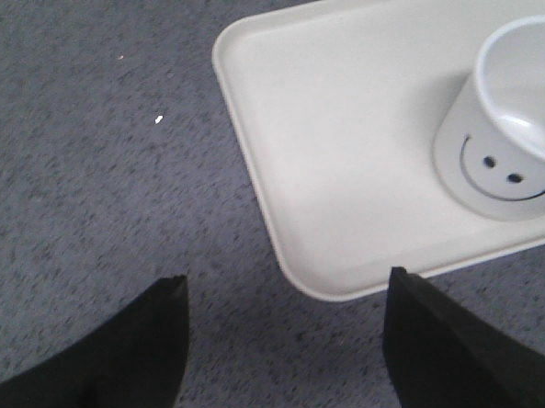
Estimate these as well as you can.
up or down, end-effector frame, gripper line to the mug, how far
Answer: 1.7cm up
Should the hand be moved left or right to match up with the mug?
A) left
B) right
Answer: B
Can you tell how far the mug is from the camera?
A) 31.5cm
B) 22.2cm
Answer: B
